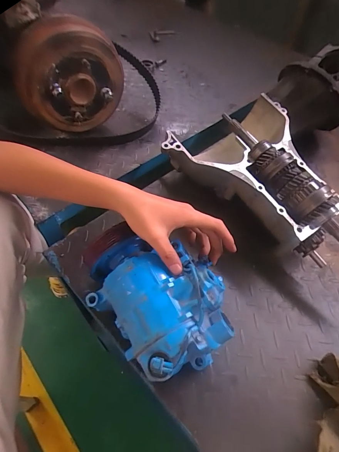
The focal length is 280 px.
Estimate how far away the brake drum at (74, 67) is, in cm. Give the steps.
Edge pixels: (69, 15), (69, 132)
True size: about 25.1 cm
Size in pixels = 132 - 15 = 117 px
Distance from the camera = focal length * true size / size in pixels = 280 * 25.1 / 117 = 60.1 cm
